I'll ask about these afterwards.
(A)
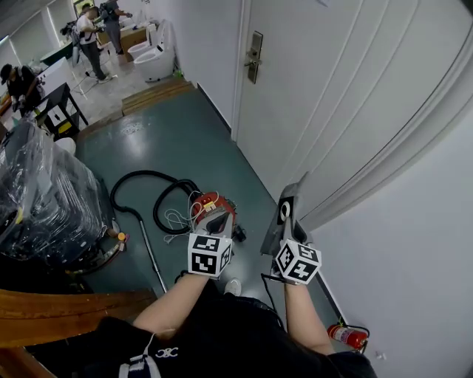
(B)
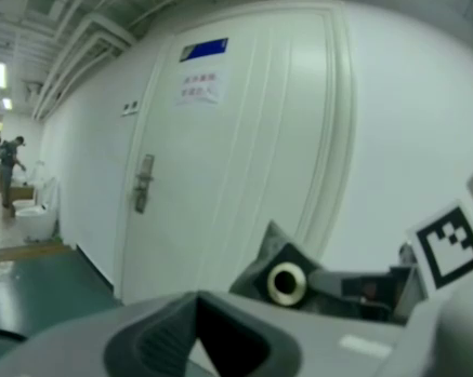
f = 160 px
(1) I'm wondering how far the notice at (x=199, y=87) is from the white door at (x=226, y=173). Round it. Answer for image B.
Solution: approx 0.47 m
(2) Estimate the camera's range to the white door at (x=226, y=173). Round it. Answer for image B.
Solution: 0.67 m or so.
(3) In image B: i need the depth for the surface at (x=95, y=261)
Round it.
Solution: That's 1.02 m.
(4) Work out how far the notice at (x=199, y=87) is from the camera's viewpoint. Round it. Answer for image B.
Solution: I'd say 0.75 m.
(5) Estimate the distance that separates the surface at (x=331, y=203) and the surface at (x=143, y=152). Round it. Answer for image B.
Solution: roughly 0.94 m
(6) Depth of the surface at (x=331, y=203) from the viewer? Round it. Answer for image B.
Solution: Roughly 0.54 m from the viewpoint.
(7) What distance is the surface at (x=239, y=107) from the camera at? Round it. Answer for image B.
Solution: It's roughly 0.67 m from the lens.
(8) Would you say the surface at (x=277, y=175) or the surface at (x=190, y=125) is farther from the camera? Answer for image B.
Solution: The surface at (x=190, y=125), by depth.
